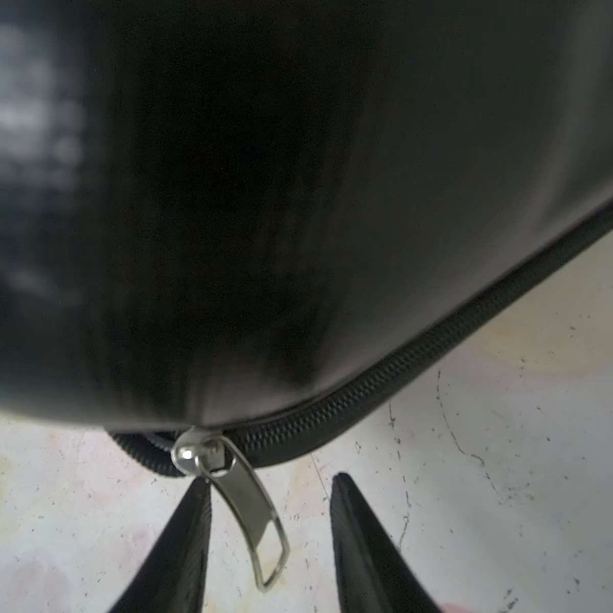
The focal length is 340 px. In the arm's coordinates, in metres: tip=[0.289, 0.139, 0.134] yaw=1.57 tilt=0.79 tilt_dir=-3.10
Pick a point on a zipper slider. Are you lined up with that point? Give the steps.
Zipper slider: at (224, 469)
Spot straight below the gripper: (267, 493)
Gap right in the picture ≈ -0.012 m
Gap up in the picture ≈ 0.007 m
Picture right, in the arm's axes = (cos(yaw), sin(yaw)) = (cos(1.57), sin(1.57)) = (0.001, 1.000)
Picture up, in the arm's axes = (-sin(yaw), cos(yaw)) = (-1.000, 0.001)
Move = gap right × picture right + gap up × picture up = -0.012 × (0.001, 1.000) + 0.007 × (-1.000, 0.001) = (-0.007, -0.012) m
Target = tip + move = (0.289, 0.139) + (-0.007, -0.012) = (0.282, 0.127) m
Length of the move = √((-0.007)² + (-0.012)²) = 0.014 m
Lined up (within 0.02 m)? 0.014 < 0.02, so yes
